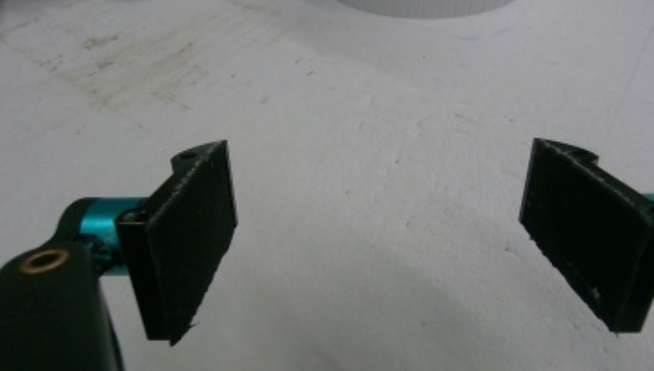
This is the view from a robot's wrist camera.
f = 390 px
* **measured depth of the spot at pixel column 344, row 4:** 10.5 inches
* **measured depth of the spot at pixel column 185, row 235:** 3.3 inches
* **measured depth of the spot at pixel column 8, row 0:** 12.2 inches
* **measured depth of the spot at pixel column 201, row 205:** 3.6 inches
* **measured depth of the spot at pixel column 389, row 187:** 6.4 inches
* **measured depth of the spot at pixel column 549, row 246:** 3.7 inches
